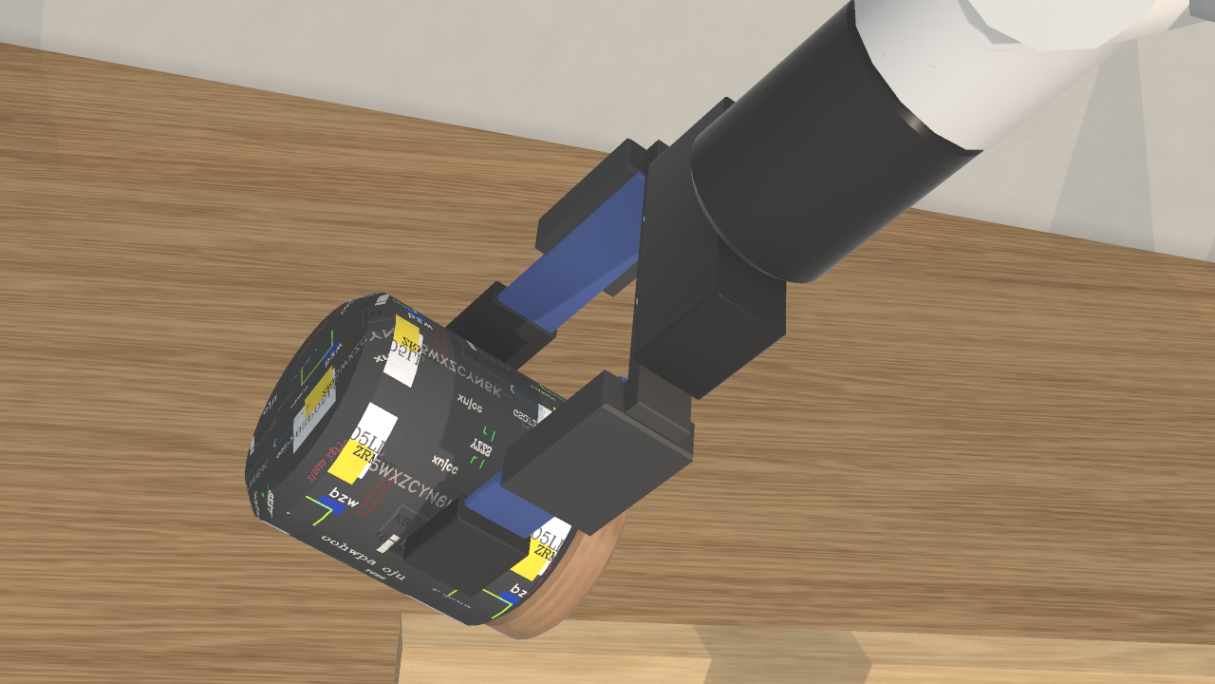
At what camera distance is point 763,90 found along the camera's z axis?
0.47 meters

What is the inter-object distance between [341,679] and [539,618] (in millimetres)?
1772

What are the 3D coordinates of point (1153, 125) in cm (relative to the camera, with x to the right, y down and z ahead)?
(105.9, -41.9, 356.5)

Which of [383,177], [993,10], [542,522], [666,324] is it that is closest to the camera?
[993,10]

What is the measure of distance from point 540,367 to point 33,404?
0.79 meters

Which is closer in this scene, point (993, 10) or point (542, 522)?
point (993, 10)

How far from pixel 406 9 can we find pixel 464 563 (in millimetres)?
3166

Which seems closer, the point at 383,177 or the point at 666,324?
the point at 666,324

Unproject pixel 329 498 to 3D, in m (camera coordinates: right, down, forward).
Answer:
(-0.082, 0.046, 0.542)

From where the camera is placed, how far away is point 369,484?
1.775 feet

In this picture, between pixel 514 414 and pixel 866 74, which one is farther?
pixel 514 414

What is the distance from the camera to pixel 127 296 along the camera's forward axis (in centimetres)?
298.1

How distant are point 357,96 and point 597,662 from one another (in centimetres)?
309.6

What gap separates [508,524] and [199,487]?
2.12 m

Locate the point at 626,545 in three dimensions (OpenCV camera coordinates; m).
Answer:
(0.026, 0.289, 2.614)

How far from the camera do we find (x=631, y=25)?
11.723 ft

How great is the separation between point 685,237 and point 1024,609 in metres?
2.24

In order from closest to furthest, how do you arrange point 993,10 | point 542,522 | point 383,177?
point 993,10 → point 542,522 → point 383,177

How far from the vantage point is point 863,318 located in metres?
3.28

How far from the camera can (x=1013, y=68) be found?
431mm

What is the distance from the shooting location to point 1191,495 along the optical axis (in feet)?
9.67

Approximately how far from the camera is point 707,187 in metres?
0.48

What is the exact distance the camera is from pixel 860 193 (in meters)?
0.46
